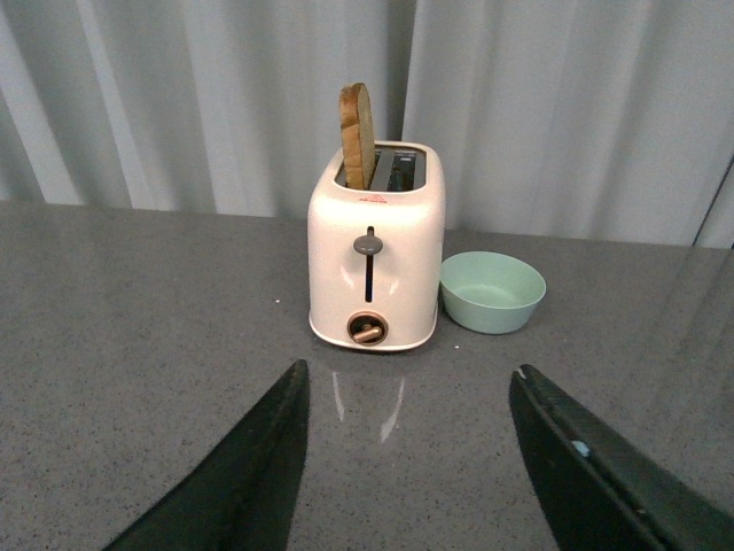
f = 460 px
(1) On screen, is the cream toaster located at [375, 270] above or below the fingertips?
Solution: The cream toaster located at [375, 270] appears above the fingertips in the shot.
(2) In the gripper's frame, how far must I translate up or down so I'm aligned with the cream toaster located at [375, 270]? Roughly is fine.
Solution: The up/down offset of the cream toaster located at [375, 270] from the tool axis, in gripper coordinates, is 12 cm down.
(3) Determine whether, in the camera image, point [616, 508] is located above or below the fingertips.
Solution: Point [616, 508] appears below the fingertips in the camera image.
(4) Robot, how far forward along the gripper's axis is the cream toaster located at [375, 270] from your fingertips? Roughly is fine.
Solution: Along the tool axis, the cream toaster located at [375, 270] sits beyond the tool tip by 28 cm.
